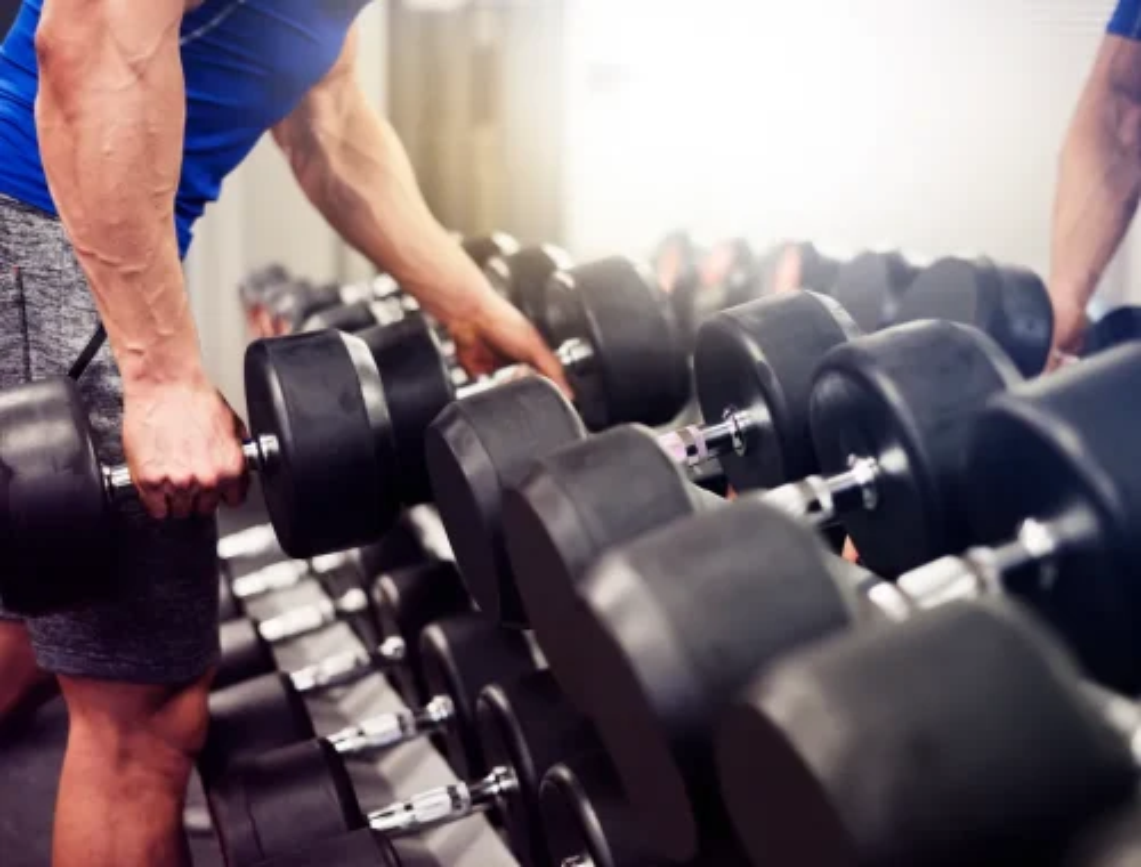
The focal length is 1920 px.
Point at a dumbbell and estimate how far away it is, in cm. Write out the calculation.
Pixel: (430, 678)
Endpoints: (208, 735), (532, 658)
Apparent size = sqrt((532 - 208)^2 + (735 - 658)^2) = 333 px
True size: about 28.0 cm
Distance = focal length * true size / apparent size = 1920 * 28.0 / 333 = 161.4 cm
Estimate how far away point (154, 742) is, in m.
1.40
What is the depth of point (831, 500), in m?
1.17
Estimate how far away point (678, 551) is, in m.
1.00
